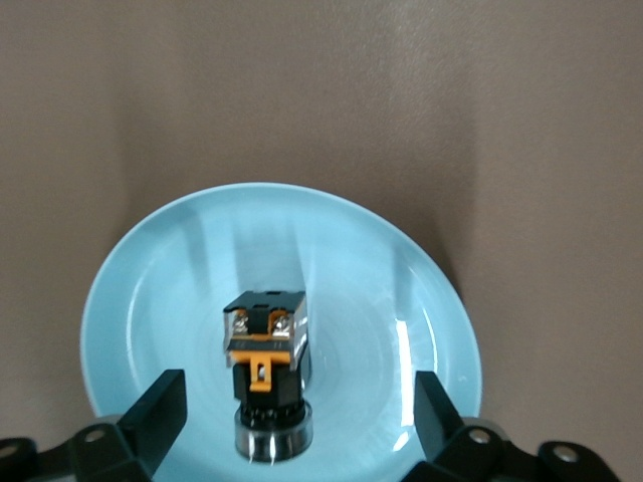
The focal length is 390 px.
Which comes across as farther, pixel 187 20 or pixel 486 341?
pixel 486 341

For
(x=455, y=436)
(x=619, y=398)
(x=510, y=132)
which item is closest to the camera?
(x=455, y=436)

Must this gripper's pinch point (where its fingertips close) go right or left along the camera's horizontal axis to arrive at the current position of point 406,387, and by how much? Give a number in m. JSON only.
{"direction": "right", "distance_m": 0.050}

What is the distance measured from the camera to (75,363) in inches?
8.45

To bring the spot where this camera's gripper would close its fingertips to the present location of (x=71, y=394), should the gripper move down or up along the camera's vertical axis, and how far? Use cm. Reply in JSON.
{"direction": "down", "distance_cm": 2.3}

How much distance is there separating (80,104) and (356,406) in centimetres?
19.3

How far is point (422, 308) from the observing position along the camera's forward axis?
175 millimetres

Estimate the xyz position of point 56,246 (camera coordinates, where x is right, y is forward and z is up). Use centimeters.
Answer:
(-13.6, 19.6, -0.1)

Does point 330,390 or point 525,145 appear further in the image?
point 330,390

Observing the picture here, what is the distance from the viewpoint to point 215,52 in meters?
0.163

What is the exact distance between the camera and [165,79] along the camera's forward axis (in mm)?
169

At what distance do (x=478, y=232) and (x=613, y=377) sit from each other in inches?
3.81

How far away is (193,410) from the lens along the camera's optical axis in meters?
0.207

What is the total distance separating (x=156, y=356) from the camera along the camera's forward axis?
7.90 inches

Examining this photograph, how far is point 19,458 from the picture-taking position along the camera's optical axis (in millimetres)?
96

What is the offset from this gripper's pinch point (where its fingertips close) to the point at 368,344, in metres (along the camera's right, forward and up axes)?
(0.031, 0.021, 0.015)

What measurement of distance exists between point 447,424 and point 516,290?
8.6cm

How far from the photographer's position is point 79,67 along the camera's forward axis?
0.562ft

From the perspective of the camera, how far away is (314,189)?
0.160 meters

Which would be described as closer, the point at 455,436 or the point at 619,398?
the point at 455,436

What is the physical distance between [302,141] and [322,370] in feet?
0.360

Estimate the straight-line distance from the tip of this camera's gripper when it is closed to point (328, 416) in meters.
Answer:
0.044

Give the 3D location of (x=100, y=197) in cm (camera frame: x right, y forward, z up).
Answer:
(-10.8, 18.6, 2.3)

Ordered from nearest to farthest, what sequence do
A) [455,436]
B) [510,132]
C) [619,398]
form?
[455,436] < [510,132] < [619,398]

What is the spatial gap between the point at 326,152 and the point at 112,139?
3.91 inches

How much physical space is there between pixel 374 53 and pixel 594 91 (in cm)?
8.8

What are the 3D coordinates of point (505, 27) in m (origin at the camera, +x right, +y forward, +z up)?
(0.070, 0.149, 0.084)
